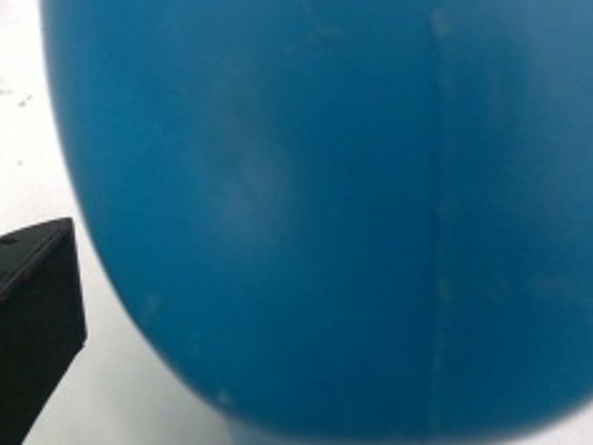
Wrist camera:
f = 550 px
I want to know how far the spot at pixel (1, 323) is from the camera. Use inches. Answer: 2.8
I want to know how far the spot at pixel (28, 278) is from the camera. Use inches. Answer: 3.0
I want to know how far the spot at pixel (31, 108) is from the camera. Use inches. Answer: 9.6
